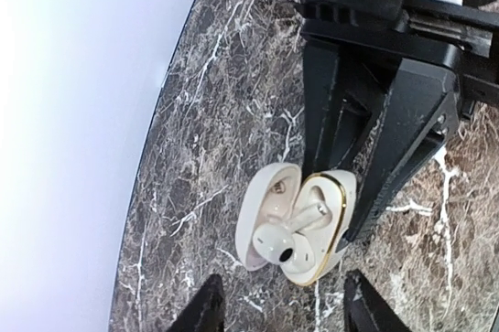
* **three-part gripper move to the charging case at 330,212:** right by 0.7in, up by 0.3in, forward by 1.2in
